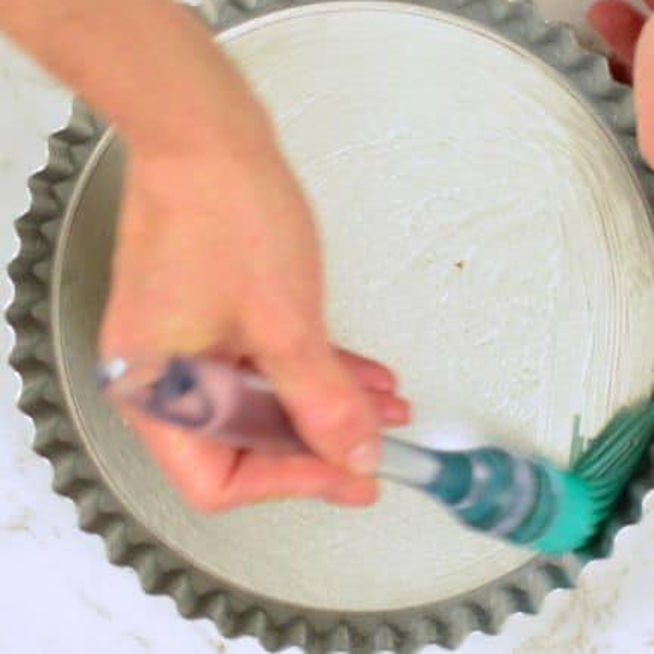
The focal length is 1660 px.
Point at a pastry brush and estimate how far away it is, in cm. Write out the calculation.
Pixel: (430, 471)
Opposite edges: (99, 376), (616, 498)
Apparent size = √((616 - 99)² + (498 - 376)²) = 531 px
Actual size ≈ 18.5 cm
Depth = focal length · actual size / apparent size = 1660 · 18.5 / 531 = 57.8 cm
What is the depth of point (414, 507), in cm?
66.7
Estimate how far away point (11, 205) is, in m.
0.688
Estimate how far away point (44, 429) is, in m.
0.657
